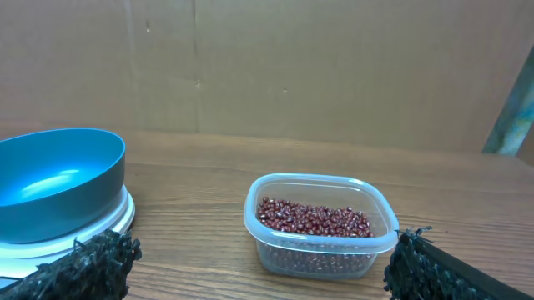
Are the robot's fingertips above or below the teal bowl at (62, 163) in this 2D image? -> The robot's fingertips appear below the teal bowl at (62, 163) in the 2D image.
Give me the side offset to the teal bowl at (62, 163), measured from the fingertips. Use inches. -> 10.9 in to the left or so.
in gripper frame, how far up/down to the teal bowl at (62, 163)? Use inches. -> It's 3.9 in down.
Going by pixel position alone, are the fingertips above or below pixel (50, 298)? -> In the image, the fingertips are above pixel (50, 298).
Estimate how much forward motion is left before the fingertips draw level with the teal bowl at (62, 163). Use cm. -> The teal bowl at (62, 163): 25.0 cm.
